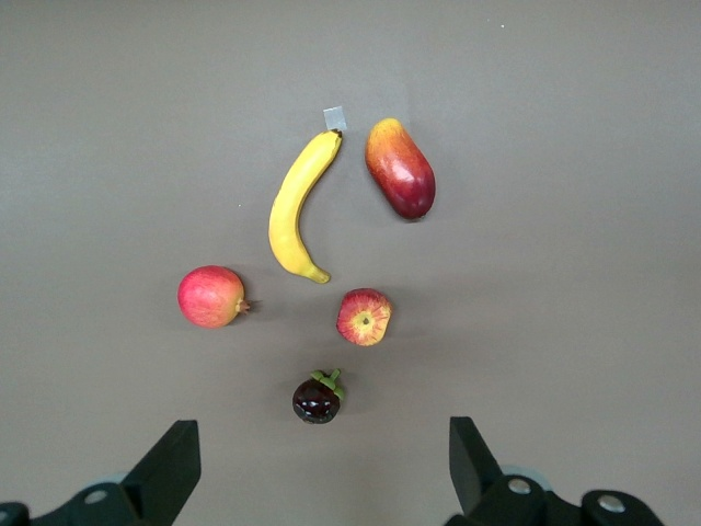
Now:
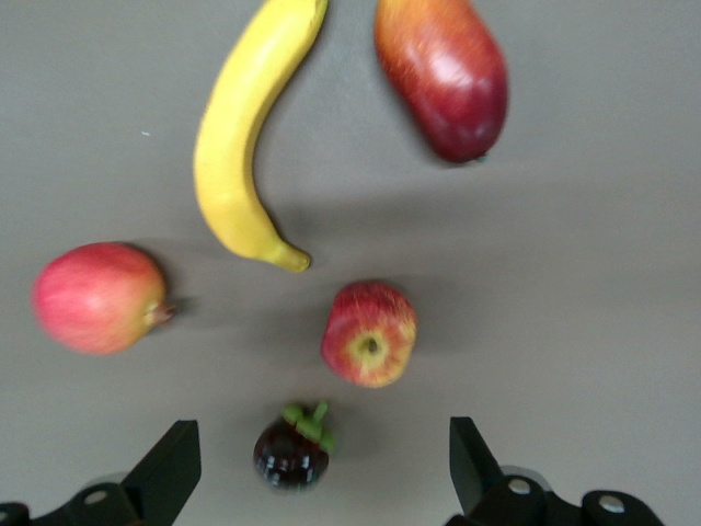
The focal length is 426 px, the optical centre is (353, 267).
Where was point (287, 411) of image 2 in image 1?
[313, 374]
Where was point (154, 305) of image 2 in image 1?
[240, 300]
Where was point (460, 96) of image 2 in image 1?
[408, 186]
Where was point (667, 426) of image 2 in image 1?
[562, 389]
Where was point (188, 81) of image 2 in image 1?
[265, 177]
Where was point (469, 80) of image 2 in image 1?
[412, 178]
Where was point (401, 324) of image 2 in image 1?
[381, 307]
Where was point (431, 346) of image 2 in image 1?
[404, 332]
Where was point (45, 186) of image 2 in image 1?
[179, 235]
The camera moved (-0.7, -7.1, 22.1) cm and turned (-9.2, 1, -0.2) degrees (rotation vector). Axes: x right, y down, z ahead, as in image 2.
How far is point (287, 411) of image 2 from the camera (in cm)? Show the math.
Same point in image 1: (313, 374)
Lens distortion: small
With the camera's turn undone = (313, 374) rotated by (9.2, -1, 0.2) degrees = (306, 303)
Shift in y = 303 − 411 = -108 px
Pixels from centre = 303 − 267 = 36 px
Depth = (focal length × move down − pixels from centre × move ahead) ÷ shift = (426 × (-7.1) − 36 × 22.1) ÷ (-108) = (-3024.6 − 795.6) ÷ (-108) = -3820.2 ÷ (-108) = 35.4 cm
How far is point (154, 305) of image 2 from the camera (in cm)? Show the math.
Same point in image 1: (240, 300)
Lens distortion: small
With the camera's turn undone = (240, 300) rotated by (9.2, -1, 0.2) degrees = (232, 231)
Shift in x = 232 − 154 = 78 px
Pixels from centre = 232 − 353 = -121 px
Depth = (focal length × move right − pixels from centre × move ahead) ÷ shift = (426 × (-0.7) − (-121) × 22.1) ÷ 78 = (-298.2 − (-2674.1)) ÷ 78 = 2375.9 ÷ 78 = 30.5 cm
